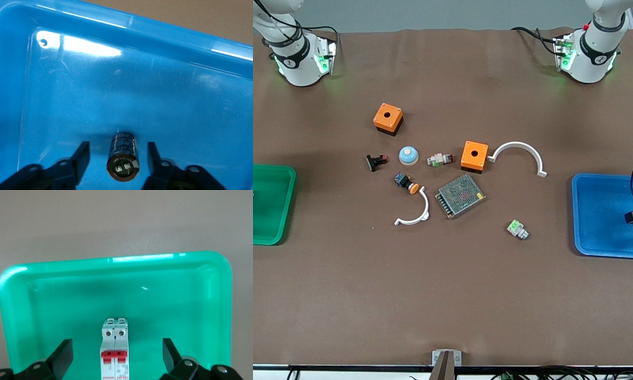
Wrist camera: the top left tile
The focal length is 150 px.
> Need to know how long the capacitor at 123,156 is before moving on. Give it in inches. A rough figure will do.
2
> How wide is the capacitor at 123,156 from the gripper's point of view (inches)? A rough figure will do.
1
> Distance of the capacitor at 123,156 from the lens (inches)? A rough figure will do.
5
